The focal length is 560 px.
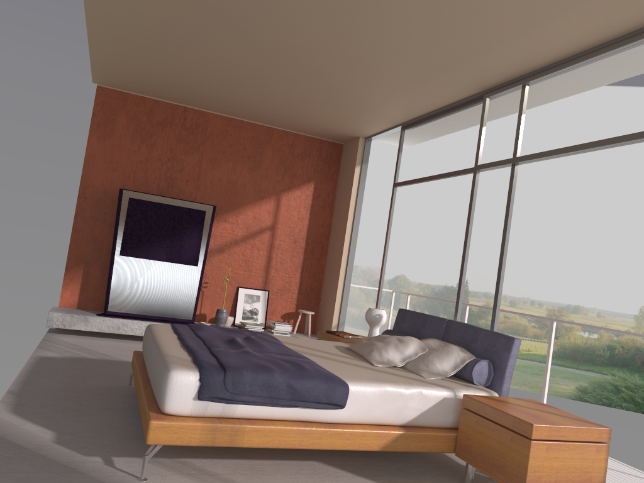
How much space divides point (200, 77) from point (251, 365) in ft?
13.4

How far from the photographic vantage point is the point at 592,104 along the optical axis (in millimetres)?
22745

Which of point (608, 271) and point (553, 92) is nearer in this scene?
point (553, 92)

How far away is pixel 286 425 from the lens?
3.16 m

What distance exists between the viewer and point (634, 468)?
13.8ft

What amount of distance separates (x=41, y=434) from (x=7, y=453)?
35 centimetres

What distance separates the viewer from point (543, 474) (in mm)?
2965

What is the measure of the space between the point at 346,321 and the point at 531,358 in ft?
25.8

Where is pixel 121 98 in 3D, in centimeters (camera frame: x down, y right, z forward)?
(-187, -262, 728)

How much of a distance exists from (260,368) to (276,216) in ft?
16.3

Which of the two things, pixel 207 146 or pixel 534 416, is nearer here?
pixel 534 416

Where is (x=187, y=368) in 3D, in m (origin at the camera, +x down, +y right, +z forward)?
(0.70, -0.74, 3.08)

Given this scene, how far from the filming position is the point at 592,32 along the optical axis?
396 centimetres

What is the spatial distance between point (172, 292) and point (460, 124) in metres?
4.10

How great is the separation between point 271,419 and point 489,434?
4.16ft

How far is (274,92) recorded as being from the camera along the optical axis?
644 cm

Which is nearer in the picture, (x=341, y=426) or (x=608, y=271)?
(x=341, y=426)

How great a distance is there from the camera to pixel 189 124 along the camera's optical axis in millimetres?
7594

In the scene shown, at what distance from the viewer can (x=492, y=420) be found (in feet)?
10.6

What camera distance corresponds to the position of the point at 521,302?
900 inches

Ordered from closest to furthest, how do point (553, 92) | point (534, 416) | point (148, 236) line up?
point (534, 416)
point (553, 92)
point (148, 236)

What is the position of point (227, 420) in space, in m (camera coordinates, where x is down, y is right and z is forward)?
(0.99, -0.52, 3.08)

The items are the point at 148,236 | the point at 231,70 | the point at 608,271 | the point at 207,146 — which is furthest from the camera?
the point at 608,271
